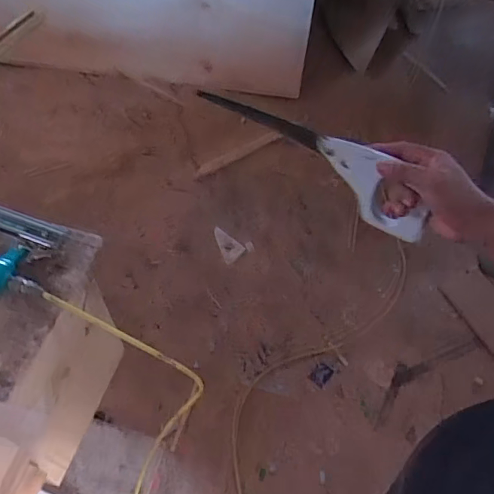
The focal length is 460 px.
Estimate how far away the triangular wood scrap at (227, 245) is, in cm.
178.9
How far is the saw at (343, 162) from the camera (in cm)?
59.9
